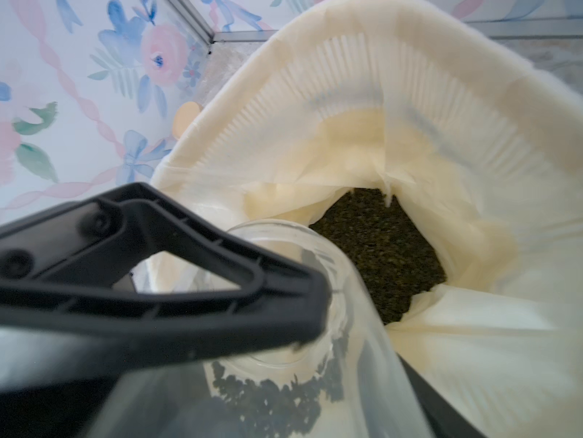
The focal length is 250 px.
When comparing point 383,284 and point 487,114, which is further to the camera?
point 383,284

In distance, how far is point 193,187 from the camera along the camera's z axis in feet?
0.718

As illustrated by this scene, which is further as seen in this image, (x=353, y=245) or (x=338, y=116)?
(x=353, y=245)

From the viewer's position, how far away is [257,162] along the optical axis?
0.817 feet

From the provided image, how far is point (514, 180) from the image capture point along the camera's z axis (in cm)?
15.4

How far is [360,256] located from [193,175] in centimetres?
27.5

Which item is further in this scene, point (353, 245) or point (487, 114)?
point (353, 245)

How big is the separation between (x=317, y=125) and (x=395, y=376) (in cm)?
22.6

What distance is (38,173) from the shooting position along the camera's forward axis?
46.4 centimetres

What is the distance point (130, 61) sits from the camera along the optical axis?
556 millimetres

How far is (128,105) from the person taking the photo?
0.580m

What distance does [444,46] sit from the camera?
0.140 metres

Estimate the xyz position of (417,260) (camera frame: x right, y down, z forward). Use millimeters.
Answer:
(174, 55, 362)

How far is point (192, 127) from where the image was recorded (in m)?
0.194

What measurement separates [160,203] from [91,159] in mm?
633

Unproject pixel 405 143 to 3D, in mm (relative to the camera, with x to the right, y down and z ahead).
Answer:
(111, -70, 254)

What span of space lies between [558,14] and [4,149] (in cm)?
92.2
